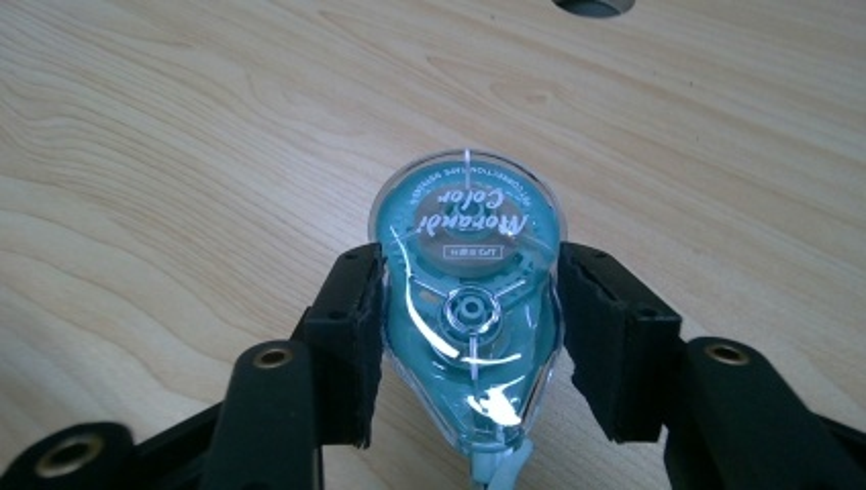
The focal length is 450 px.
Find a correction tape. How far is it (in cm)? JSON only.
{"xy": [466, 227], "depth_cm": 9.5}
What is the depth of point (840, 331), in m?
0.156
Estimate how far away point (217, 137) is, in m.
0.207
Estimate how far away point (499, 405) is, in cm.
8.0
